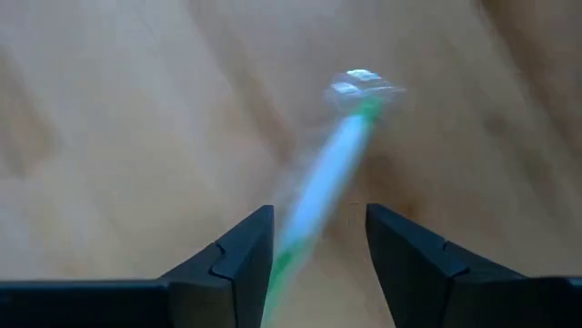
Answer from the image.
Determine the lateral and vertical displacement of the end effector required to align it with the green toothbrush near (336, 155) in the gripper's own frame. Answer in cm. right by 0.6 and up by 1.6
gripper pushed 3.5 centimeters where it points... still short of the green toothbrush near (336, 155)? No
